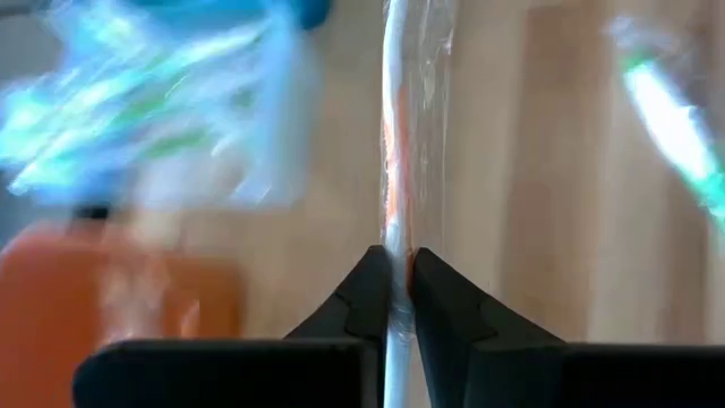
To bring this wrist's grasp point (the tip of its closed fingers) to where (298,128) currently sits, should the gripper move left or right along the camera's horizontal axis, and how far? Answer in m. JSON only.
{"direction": "left", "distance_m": 0.053}

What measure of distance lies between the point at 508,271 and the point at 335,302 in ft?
0.491

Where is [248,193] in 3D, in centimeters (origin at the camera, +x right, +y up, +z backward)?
(-8.4, 1.0, -26.4)

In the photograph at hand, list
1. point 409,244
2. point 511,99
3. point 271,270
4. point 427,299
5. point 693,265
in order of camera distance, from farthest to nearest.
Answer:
point 271,270 → point 511,99 → point 693,265 → point 409,244 → point 427,299

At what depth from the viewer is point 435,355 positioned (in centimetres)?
7.6

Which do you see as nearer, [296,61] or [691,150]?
[691,150]

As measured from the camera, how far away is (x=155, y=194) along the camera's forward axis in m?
0.282

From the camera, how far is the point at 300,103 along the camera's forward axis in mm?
234

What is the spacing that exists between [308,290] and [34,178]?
20.4cm

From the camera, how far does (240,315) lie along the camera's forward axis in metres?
0.254

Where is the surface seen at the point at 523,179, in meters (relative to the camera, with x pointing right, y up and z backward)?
(0.087, 0.015, -0.202)

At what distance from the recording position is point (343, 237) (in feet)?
0.776

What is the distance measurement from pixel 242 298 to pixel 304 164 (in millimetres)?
103

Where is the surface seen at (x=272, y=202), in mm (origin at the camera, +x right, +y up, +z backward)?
(-66, 4, -261)

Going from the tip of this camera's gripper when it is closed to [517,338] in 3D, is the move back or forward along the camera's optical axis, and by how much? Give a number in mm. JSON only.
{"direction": "back", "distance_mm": 51}

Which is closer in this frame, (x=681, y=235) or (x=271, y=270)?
(x=681, y=235)

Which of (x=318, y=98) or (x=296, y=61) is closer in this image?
(x=296, y=61)

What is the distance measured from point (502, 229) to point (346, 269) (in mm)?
96

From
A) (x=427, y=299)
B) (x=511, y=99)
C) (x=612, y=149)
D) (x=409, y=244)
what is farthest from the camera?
(x=511, y=99)

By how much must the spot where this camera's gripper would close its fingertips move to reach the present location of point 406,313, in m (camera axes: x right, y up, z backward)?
(0.000, -0.008, 0.017)

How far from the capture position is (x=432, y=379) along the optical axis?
0.078 metres

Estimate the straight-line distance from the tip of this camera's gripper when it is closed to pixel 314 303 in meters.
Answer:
0.139

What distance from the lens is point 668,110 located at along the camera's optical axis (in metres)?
0.180

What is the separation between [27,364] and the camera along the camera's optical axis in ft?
0.773

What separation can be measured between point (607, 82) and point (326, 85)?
173 millimetres

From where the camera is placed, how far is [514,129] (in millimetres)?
208

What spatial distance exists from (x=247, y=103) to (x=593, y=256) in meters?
0.216
